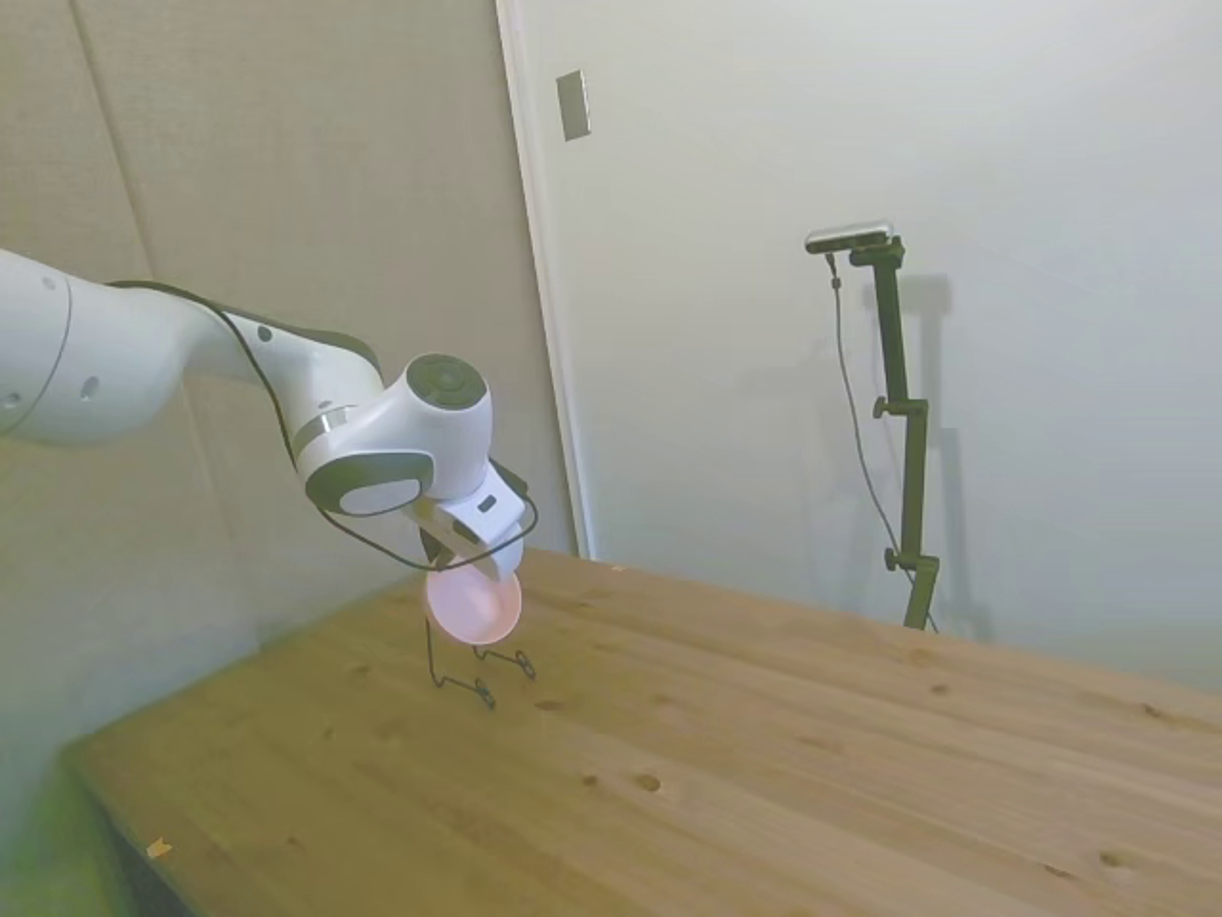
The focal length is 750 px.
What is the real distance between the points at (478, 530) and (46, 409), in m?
0.377
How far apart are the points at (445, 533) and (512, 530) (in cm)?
8.4
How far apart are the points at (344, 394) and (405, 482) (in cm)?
9.5
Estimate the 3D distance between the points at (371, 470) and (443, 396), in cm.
8.8
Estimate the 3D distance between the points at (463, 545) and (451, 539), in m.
0.017
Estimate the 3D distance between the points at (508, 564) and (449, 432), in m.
0.200
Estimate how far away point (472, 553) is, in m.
0.809
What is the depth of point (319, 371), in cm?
67.0
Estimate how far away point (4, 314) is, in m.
0.414
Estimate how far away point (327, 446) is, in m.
0.631
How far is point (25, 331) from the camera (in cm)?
42.2
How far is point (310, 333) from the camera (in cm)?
68.4
